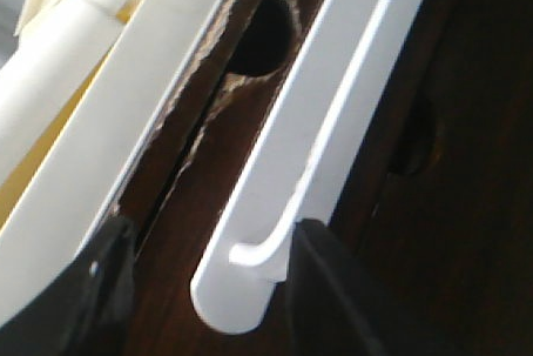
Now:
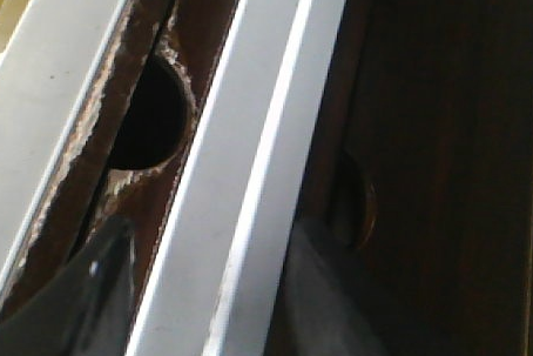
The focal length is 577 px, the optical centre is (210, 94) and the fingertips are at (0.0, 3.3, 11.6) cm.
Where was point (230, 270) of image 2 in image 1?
[315, 148]
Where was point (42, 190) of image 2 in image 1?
[178, 78]
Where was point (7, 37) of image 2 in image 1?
out of view
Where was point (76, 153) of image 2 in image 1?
[205, 54]
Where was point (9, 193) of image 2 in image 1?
[154, 77]
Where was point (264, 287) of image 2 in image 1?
[340, 167]
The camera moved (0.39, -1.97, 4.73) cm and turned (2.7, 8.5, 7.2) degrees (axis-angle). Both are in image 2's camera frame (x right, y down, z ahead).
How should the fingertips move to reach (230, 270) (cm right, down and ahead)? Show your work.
Match in image 1: (315, 148)
Lens distortion: small
Corrected for the turn = (315, 148) rotated by (-2.7, -8.5, -7.2) degrees = (236, 166)
Shift in y = 166 - 270 = -104 px
Pixels from centre = 166 - 94 = 72 px
Depth = (focal length × move down - pixels from centre × move ahead) / shift = (577 × (-1.97) - 72 × 4.73) / (-104) = (-1136.69 - 340.56) / (-104) = -1477.25 / (-104) = 14.2 cm
Right of the camera = (x - centre x) × depth / focal length = (230 - 210) × 14.2 / 577 = 0.5 cm
Down from the camera = (y - centre y) × depth / focal length = (270 - 94) × 14.2 / 577 = 4.3 cm
From the fingertips = (right, down, depth) - fingertips = (0.5, 4.3, 14.2) - (0.0, 3.3, 11.6) = (0.5, 1.0, 2.6) cm
Between the fingers? no
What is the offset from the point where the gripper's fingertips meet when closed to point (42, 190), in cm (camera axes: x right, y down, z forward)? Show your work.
Match in image 1: (178, 78)
Lens distortion: small
Corrected for the turn = (178, 78) rotated by (-2.7, -8.5, -7.2) degrees = (91, 115)
Shift in y = 115 - 190 = -75 px
Pixels from centre = 115 - 94 = 21 px
Depth = (focal length × move down - pixels from centre × move ahead) / shift = (577 × (-1.97) - 21 × 4.73) / (-75) = (-1136.69 - 99.33) / (-75) = -1236.02 / (-75) = 16.5 cm
Right of the camera = (x - centre x) × depth / focal length = (42 - 210) × 16.5 / 577 = -4.8 cm
Down from the camera = (y - centre y) × depth / focal length = (190 - 94) × 16.5 / 577 = 2.7 cm
From the fingertips = (right, down, depth) - fingertips = (-4.8, 2.7, 16.5) - (0.0, 3.3, 11.6) = (-4.8, -0.6, 4.9) cm
Between the fingers? no
